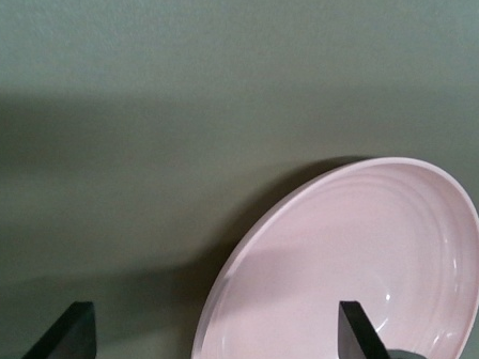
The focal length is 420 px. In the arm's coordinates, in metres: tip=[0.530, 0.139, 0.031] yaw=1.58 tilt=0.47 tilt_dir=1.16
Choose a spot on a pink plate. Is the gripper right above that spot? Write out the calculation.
Pink plate: at (358, 258)
Spot straight below the gripper: (188, 265)
Offset right in the image: about 0.102 m
Offset up in the image: about -0.021 m
Image right, in the arm's axes = (cos(yaw), sin(yaw)) = (cos(1.58), sin(1.58)) = (-0.009, 1.000)
Image up, in the arm's axes = (-sin(yaw), cos(yaw)) = (-1.000, -0.009)
Move = offset right * image right + offset up * image up = 0.102 * (-0.009, 1.000) + (-0.021) * (-1.000, -0.009) = (0.020, 0.102) m
Goal = tip + move = (0.530, 0.139) + (0.020, 0.102) = (0.550, 0.241) m
Length of the move = sqrt(0.020^2 + 0.102^2) = 0.104 m
Lined up (within 0.02 m)? 0.104 >= 0.02, so no
